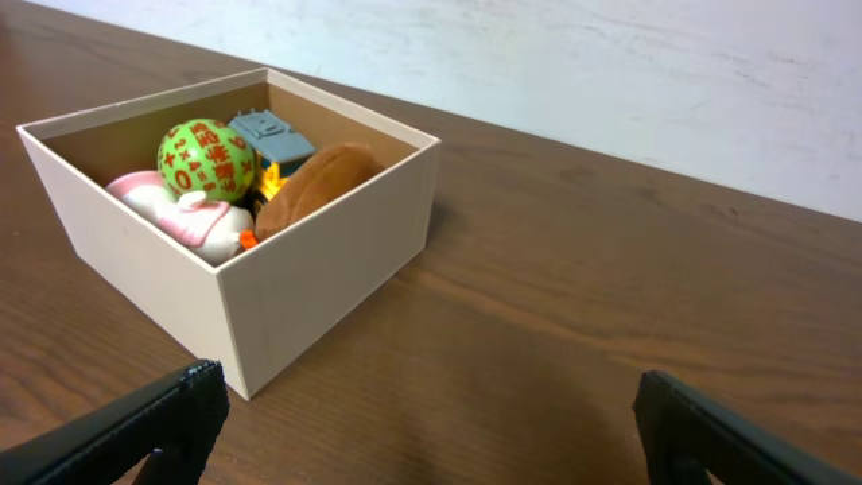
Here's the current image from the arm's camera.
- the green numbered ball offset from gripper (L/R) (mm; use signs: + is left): 153
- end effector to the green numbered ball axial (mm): 222
